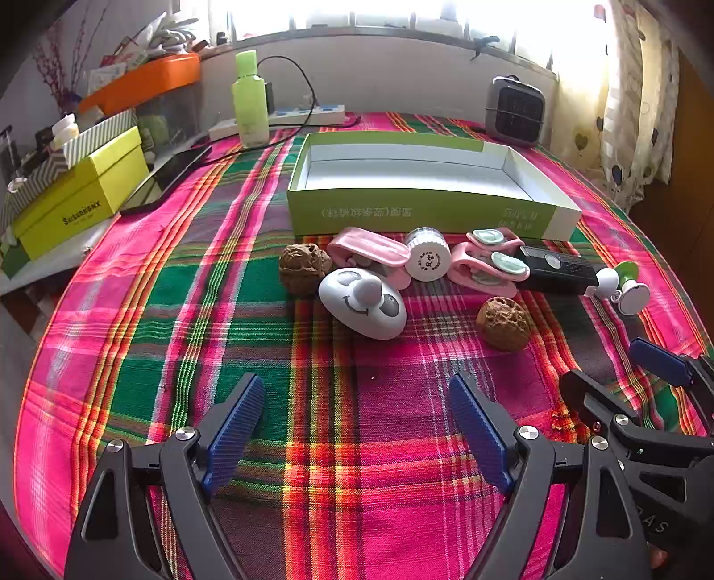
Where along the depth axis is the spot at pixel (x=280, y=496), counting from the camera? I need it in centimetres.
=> around 8.6 cm
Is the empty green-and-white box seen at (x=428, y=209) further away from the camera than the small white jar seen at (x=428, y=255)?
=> yep
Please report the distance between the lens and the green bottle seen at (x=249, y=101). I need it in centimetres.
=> around 28.4 cm
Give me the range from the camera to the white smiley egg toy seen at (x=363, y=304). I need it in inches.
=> around 4.8 in
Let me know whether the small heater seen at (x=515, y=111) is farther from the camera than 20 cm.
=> yep
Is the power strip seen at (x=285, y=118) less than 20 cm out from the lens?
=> nope
